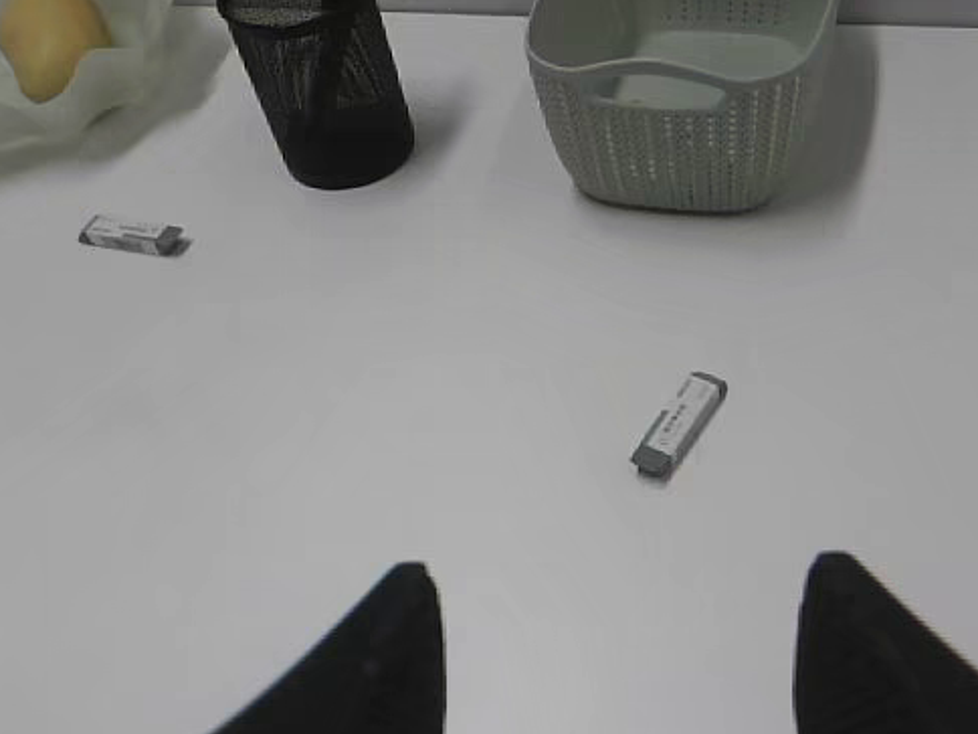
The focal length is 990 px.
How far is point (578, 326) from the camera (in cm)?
48.6
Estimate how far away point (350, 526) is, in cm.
42.3
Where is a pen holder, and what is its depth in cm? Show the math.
Location: (320, 83)
Edges: (256, 94), (392, 55)
Size in the image = sqrt((392 - 256)**2 + (94 - 55)**2) = 141 px
Real size ~ 7.5 cm
Distance = focal length * real size / size in the image = 990 * 7.5 / 141 = 52.7 cm
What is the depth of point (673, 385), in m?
0.458
